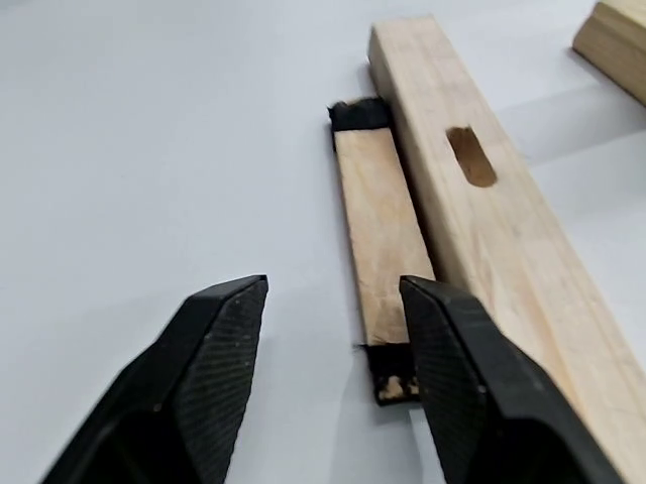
Operator: Please compare the crossbar @ column 380, row 218 and the surface at column 582, row 55 and say which is nearer to the camera.
Robot: crossbar @ column 380, row 218
Operator: From where this photo was taken, how far away is the loose leg @ column 486, row 212, in centimeters? Leave out the unit.
Robot: 11.2
Operator: Distance from the crossbar @ column 380, row 218 to the loose leg @ column 486, row 212, in centimeters? Leave out the unit.
Robot: 3.9
Operator: Which is the more faraway one, the surface at column 462, row 274 or the surface at column 228, row 242?
Robot: surface at column 228, row 242
Operator: The surface at column 285, row 216 is it farther from camera than the surface at column 301, row 447?
Robot: Yes
